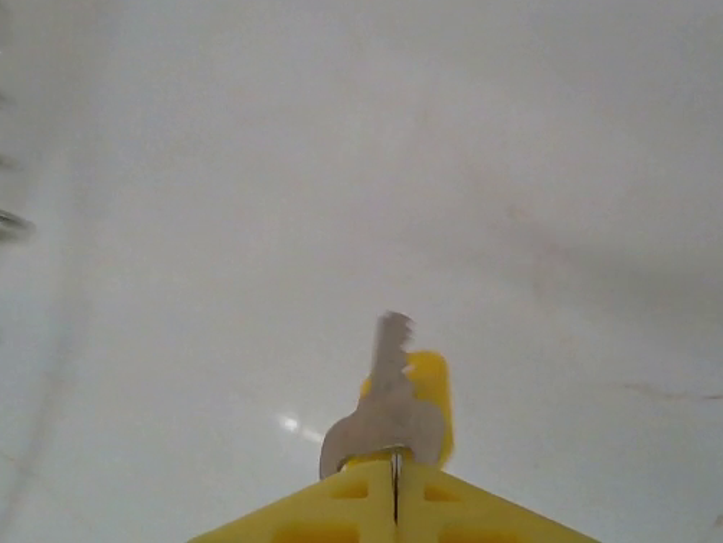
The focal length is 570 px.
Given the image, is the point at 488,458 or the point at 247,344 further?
the point at 247,344

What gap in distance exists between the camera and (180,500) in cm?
23.7

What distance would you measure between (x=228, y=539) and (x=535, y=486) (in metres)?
0.13

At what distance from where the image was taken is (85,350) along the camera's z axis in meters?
0.27

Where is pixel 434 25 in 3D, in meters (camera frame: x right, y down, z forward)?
(0.025, -0.085, 0.197)

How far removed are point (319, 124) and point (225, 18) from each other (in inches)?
2.63

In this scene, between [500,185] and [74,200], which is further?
[74,200]

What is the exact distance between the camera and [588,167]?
0.17 m

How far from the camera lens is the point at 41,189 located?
0.28 meters

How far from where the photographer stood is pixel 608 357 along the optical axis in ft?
0.55

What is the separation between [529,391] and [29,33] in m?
0.29

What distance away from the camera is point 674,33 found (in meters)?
0.16

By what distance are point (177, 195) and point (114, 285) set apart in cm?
5.3

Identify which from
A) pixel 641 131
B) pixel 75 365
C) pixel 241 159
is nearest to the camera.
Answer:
pixel 641 131

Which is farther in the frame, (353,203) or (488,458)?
(353,203)

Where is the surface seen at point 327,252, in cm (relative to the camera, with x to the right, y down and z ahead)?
(-1.2, -0.7, 21.1)

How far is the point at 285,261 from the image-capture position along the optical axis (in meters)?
0.22

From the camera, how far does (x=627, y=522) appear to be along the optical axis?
0.530 feet

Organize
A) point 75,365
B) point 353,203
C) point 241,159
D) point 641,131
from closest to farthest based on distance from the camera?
point 641,131 < point 353,203 < point 241,159 < point 75,365

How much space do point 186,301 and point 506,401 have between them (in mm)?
137

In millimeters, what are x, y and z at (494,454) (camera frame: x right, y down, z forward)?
(43, 60, 180)

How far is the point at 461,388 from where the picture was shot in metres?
0.19

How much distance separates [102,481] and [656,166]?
0.844 feet
